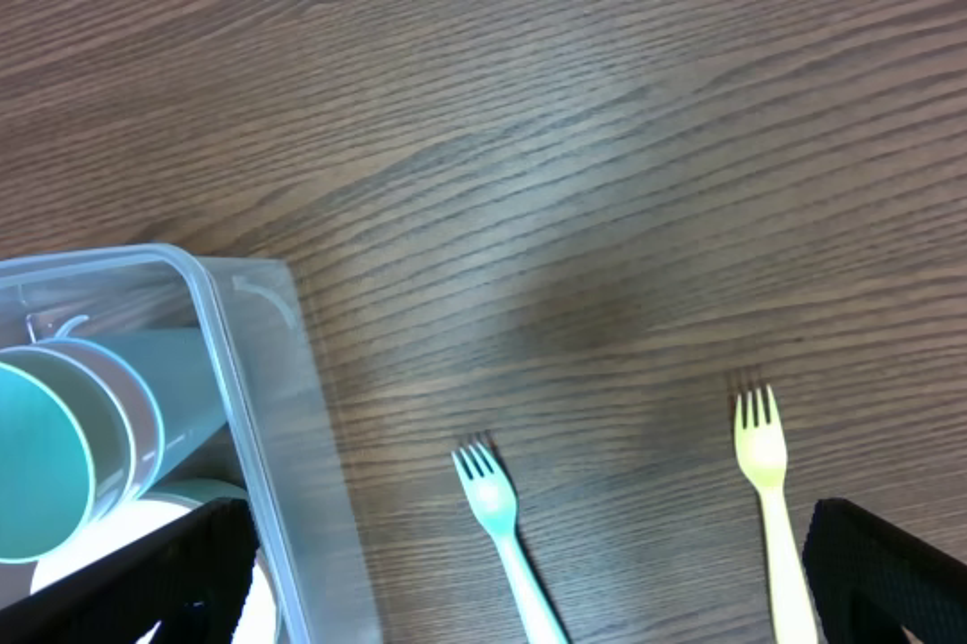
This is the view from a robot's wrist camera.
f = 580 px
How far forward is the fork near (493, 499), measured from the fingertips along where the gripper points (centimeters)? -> 17.3
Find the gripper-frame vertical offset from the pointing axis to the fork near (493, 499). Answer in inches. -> 5.8 down
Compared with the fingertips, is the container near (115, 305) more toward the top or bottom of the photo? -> top
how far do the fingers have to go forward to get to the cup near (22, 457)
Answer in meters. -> 0.098
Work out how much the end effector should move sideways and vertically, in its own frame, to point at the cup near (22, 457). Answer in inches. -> 7.3 left, then 2.5 down
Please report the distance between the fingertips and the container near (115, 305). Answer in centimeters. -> 31.8
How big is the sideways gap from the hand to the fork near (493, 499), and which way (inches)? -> 0.6 left
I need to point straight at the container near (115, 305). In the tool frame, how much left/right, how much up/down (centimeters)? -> 22.5 left, then 5.3 down
